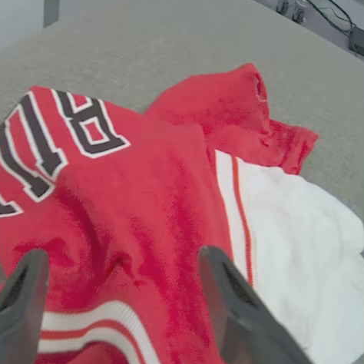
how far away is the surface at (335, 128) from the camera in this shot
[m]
approximately 0.394 m
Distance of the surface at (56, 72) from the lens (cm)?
approximately 31.3 cm
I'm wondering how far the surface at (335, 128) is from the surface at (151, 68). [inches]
approximately 7.4 in
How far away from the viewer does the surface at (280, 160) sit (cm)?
approximately 30.5 cm
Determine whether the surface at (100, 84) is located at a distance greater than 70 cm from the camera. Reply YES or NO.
NO
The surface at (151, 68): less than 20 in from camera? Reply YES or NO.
YES
